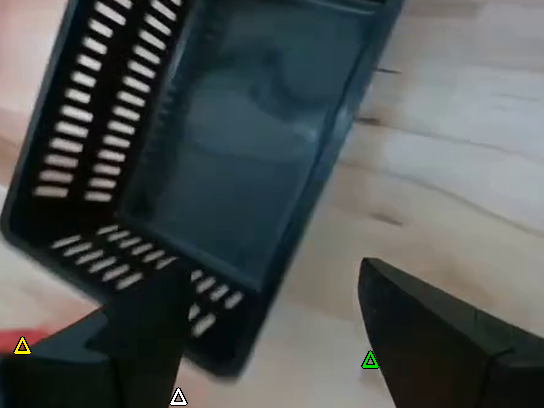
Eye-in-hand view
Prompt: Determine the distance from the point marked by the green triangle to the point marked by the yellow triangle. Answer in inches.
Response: 6.5 in.

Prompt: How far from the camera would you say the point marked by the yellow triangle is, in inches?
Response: 7.2 in.

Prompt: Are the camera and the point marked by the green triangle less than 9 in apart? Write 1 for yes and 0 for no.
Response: 1

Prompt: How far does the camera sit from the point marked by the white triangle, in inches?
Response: 7.4 in.

